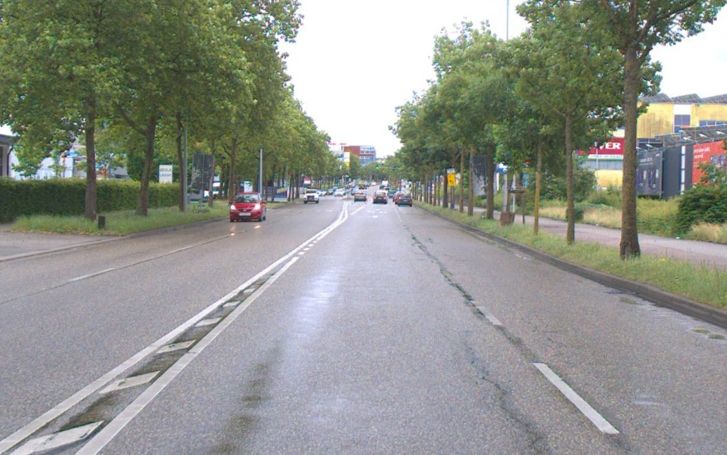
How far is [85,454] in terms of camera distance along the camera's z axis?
6.14 metres

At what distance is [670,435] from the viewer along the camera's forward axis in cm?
707

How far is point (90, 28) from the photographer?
34.8 metres

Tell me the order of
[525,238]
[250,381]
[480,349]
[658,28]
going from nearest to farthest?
[250,381] → [480,349] → [658,28] → [525,238]

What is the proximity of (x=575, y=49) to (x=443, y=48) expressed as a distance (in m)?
35.5

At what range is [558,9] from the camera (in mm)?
29870

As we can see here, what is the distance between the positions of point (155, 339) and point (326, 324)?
7.24ft

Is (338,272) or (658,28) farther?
(658,28)

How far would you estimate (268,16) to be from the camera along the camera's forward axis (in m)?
47.7

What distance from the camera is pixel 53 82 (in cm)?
3513

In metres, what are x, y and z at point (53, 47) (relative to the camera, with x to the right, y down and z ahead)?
(-9.79, -5.42, 32.91)

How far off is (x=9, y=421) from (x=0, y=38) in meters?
28.6

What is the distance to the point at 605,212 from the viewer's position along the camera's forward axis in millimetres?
56407

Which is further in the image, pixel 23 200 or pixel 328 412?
pixel 23 200

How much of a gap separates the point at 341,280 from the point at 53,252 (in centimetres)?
1143

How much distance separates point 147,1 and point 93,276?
55.8ft

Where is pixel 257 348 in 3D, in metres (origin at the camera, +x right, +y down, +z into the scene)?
(-1.03, 1.12, 10.21)

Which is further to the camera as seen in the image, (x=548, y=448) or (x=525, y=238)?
(x=525, y=238)

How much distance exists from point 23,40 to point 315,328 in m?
26.1

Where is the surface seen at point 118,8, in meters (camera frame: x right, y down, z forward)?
(-8.23, -7.02, 34.98)

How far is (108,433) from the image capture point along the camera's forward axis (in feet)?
21.5

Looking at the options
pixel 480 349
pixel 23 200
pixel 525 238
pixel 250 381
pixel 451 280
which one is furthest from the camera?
pixel 23 200

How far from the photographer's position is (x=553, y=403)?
793 cm
